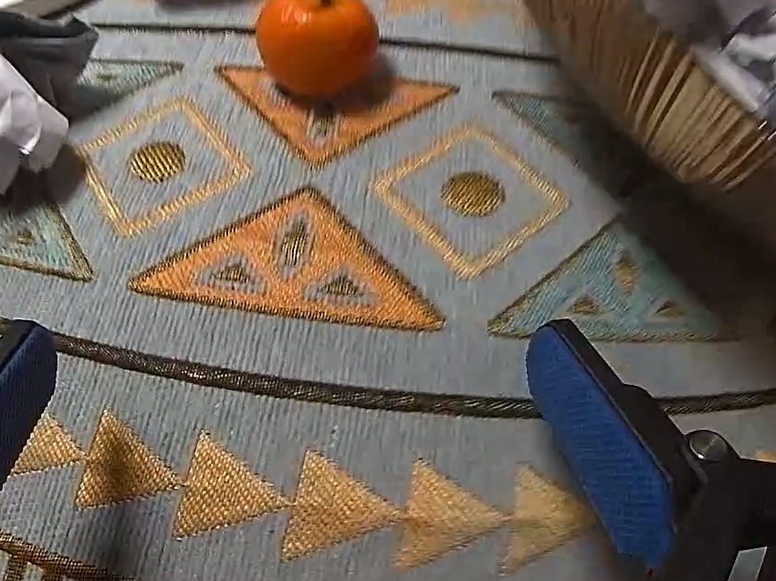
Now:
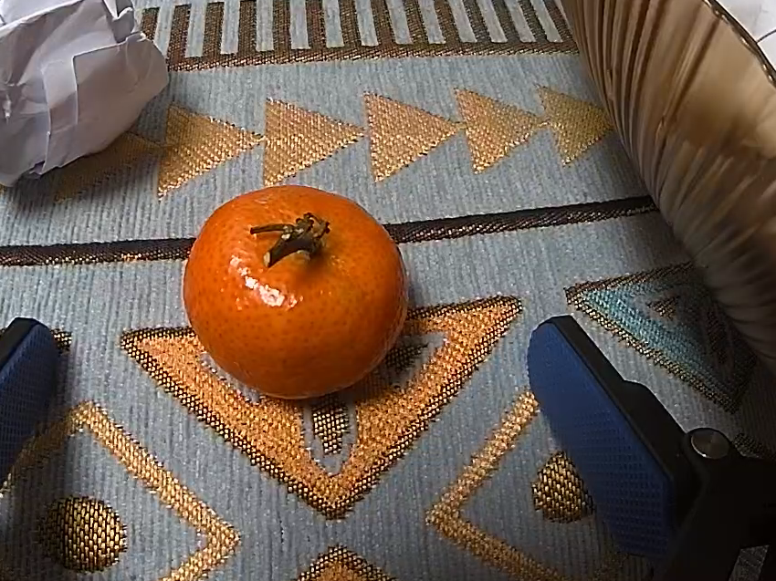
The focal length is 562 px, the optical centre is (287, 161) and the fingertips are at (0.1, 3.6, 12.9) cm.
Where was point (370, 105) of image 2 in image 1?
out of view
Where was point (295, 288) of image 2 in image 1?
[314, 13]
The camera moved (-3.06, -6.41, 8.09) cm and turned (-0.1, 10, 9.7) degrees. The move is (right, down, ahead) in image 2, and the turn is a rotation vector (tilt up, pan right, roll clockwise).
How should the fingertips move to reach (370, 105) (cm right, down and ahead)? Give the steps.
Match in image 1: out of view, so can't triangulate
Estimated depth ≈ 14.9 cm
Right of the camera = (x - centre x) · depth / focal length = (370 - 287) · 14.9 / 562 = 2.2 cm
Down from the camera = (y - centre y) · depth / focal length = (105 - 161) · 14.9 / 562 = -1.5 cm
From the fingertips = (right, down, depth) - fingertips = (2.2, -1.5, 14.9) - (0.1, 3.6, 12.9) = (2.1, -5.1, 2.0) cm
Would closing now pinch that exact spot? no
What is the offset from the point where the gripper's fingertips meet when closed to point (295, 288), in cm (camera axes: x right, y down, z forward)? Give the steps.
Match in image 1: (314, 13)
Lens distortion: small
Corrected for the turn = (314, 13) rotated by (0.1, -10, -9.7) degrees = (190, 16)
Shift in y = 16 - 288 = -272 px
Pixels from centre = 16 - 161 = -145 px
Depth = (focal length · move down - pixels from centre · move ahead) / shift = (562 · (-6.41) - (-145) · 8.09) / (-272) = (-3602.42 - (-1173.05)) / (-272) = -2429.37 / (-272) = 8.9 cm
Right of the camera = (x - centre x) · depth / focal length = (295 - 287) · 8.9 / 562 = 0.1 cm
Down from the camera = (y - centre y) · depth / focal length = (288 - 161) · 8.9 / 562 = 2.0 cm
From the fingertips = (right, down, depth) - fingertips = (0.1, 2.0, 8.9) - (0.1, 3.6, 12.9) = (0.0, -1.6, -4.0) cm
Would closing now pinch that exact spot? no
